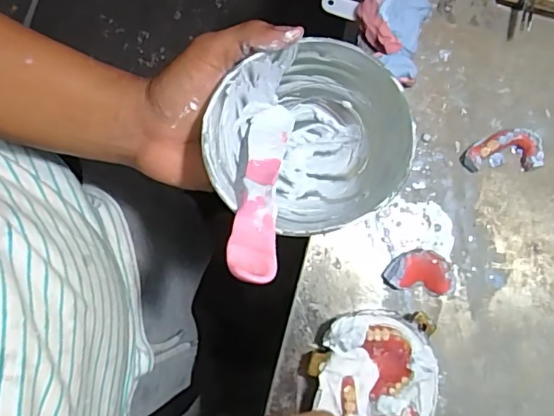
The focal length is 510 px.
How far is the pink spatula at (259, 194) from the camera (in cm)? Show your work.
Edge pixels: (271, 106), (250, 283)
Actual size ≈ 11.3 cm
Size in the image = √((271 − 250)² + (283 − 106)²) = 178 px
Depth = focal length × actual size / size in the image = 510 × 11.3 / 178 = 32.4 cm
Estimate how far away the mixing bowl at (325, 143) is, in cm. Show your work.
Edge pixels: (201, 136), (414, 136)
Actual size ≈ 15.0 cm
Size in the image = 414 − 201 = 213 px
Depth = focal length × actual size / size in the image = 510 × 15.0 / 213 = 35.9 cm
